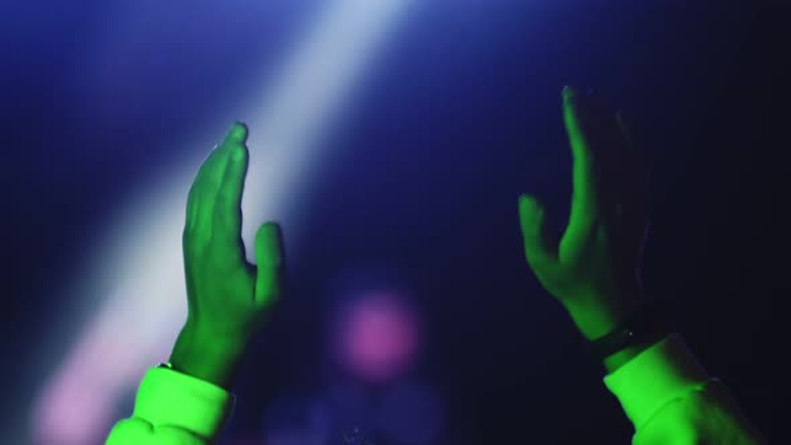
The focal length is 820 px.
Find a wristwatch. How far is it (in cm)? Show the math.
Pixel: (634, 330)
Edges: (591, 353), (666, 314)
Span in the image = sqrt((666 - 591)**2 + (353 - 314)**2) = 85 px
Actual span ~ 6.5 cm
Depth = focal length * actual span / span in the image = 820 * 6.5 / 85 = 62.7 cm
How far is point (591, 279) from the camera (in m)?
0.64
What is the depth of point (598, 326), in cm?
64.3
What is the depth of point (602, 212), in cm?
63.9
